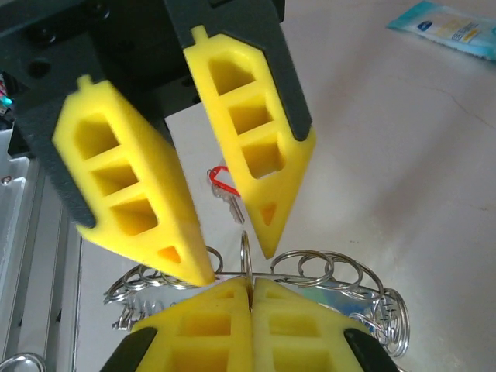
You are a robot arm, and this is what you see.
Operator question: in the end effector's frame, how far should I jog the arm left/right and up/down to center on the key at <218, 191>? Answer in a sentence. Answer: The alignment correction needed for the key at <218, 191> in the gripper's own frame is 3 cm to the left and 6 cm down.
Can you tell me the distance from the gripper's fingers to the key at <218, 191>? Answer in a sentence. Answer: Measured at the fingertips, my distance to the key at <218, 191> is 20 cm.
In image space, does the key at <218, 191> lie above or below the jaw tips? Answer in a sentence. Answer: In the photo, the key at <218, 191> is above the jaw tips.
